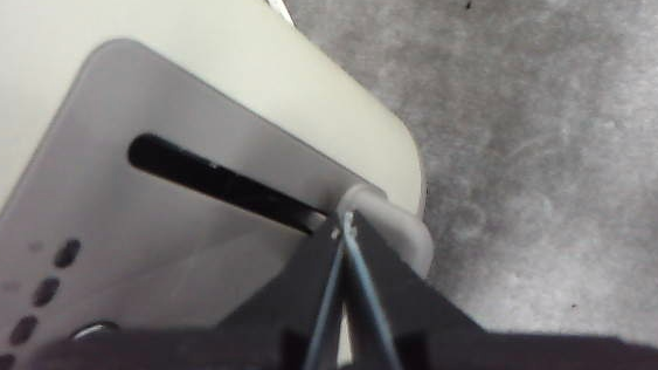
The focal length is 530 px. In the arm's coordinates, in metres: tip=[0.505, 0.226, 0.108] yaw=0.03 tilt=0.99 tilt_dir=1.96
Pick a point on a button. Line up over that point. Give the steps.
Button: pixel (396, 227)
Spot straight below the gripper: (461, 318)
Error right in the image ≈ 0.002 m
Error up in the image ≈ 0.012 m
Image right, in the arm's axes = (cos(yaw), sin(yaw)) = (cos(0.03), sin(0.03)) = (1.000, 0.030)
Image up, in the arm's axes = (-sin(yaw), cos(yaw)) = (-0.030, 1.000)
Move = error right · image right + error up · image up = 0.002 · (1.000, 0.030) + 0.012 · (-0.030, 1.000) = (0.002, 0.012) m
New position = tip + move = (0.505, 0.226) + (0.002, 0.012) = (0.507, 0.238) m
Distance to move = √(0.002² + 0.012²) = 0.012 m
Lined up already (within 0.02 m)? 0.012 < 0.02, so yes
